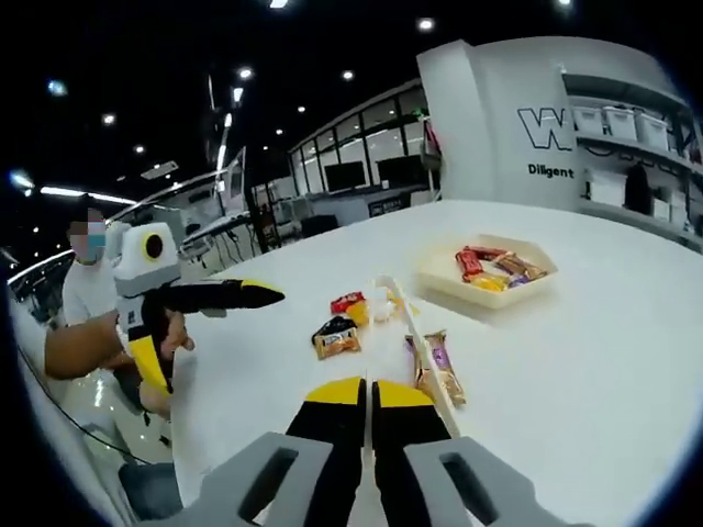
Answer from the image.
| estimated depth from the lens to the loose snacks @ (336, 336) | 0.230 m |
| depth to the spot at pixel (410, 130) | 3.231 m |
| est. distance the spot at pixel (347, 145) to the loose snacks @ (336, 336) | 5.011 m |
